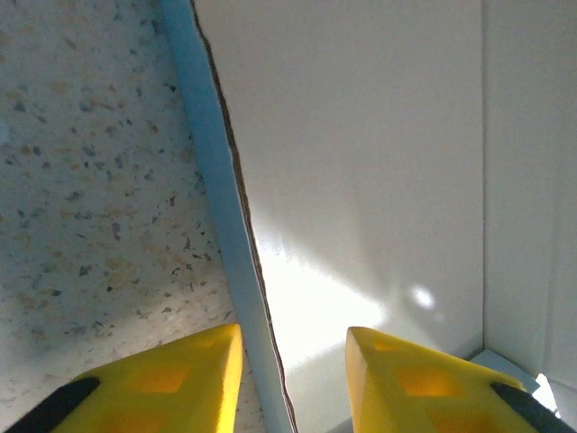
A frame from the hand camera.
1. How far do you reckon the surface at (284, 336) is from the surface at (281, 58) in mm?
98
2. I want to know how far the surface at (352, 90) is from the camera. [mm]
125
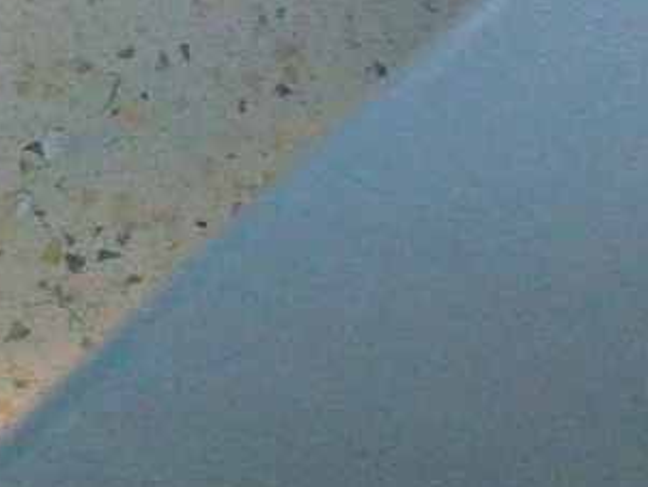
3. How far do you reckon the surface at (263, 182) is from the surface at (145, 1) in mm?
29
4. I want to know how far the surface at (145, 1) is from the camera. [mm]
110
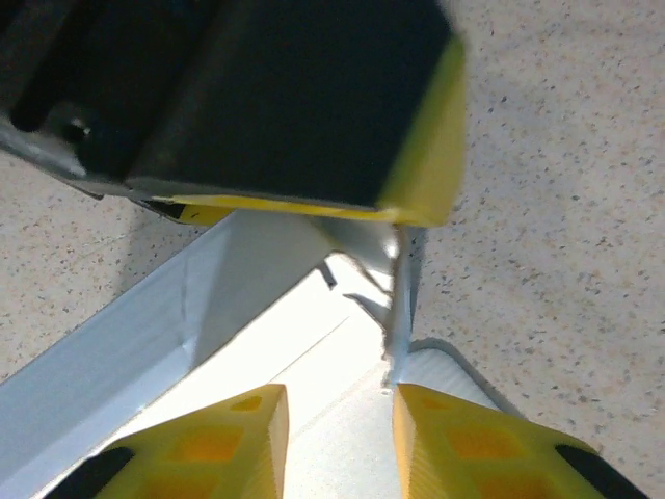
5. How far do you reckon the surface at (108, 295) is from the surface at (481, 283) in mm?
226
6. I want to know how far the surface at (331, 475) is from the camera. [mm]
189
